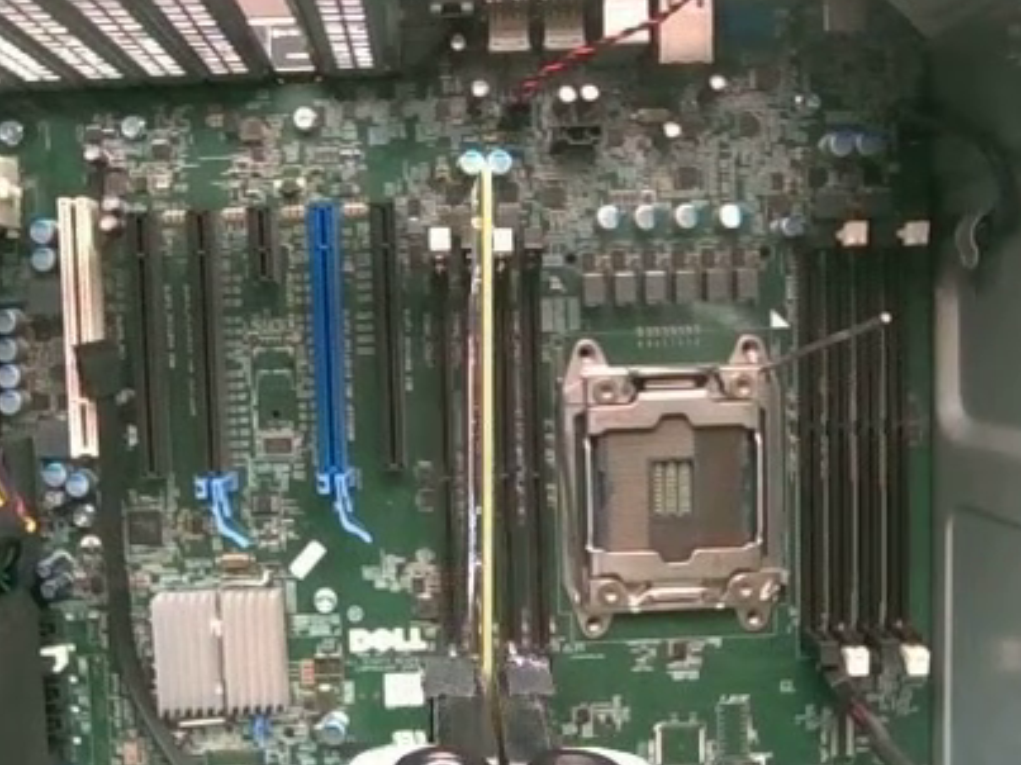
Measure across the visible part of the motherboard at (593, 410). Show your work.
Physical size ≈ 31.8 cm
Edges: (14, 430), (928, 400)
Size in pixels = √((928 − 14)² + (430 − 400)²) = 914 px
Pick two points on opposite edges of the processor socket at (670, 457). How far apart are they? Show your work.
Physical size ≈ 8.3 cm
Edges: (669, 369), (674, 609)
Size in pixels = √((674 − 669)² + (609 − 369)²) = 240 px
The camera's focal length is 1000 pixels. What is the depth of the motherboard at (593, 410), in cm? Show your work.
Depth = focal length × physical size / size in pixels = 1000 × 31.8 / 914 = 34.8 cm
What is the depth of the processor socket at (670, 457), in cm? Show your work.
Depth = focal length × physical size / size in pixels = 1000 × 8.3 / 240 = 34.6 cm
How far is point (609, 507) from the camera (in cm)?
34.4
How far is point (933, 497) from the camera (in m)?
0.35
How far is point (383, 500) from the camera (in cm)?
34.7
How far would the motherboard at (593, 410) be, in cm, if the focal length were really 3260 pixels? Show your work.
Depth = focal length × physical size / size in pixels = 3260 × 31.8 / 914 = 113.4 cm
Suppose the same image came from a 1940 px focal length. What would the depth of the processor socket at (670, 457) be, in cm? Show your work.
Depth = focal length × physical size / size in pixels = 1940 × 8.3 / 240 = 67.1 cm
